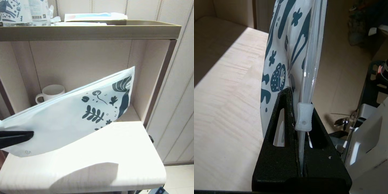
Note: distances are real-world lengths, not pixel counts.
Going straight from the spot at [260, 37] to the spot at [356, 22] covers 150 cm.
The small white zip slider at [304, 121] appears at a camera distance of 9 cm.
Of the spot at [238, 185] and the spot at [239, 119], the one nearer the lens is the spot at [238, 185].
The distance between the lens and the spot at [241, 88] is 36 cm.
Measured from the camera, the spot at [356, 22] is 167 cm away.
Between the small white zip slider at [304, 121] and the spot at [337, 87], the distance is 132 cm.
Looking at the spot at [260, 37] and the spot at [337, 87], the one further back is the spot at [337, 87].
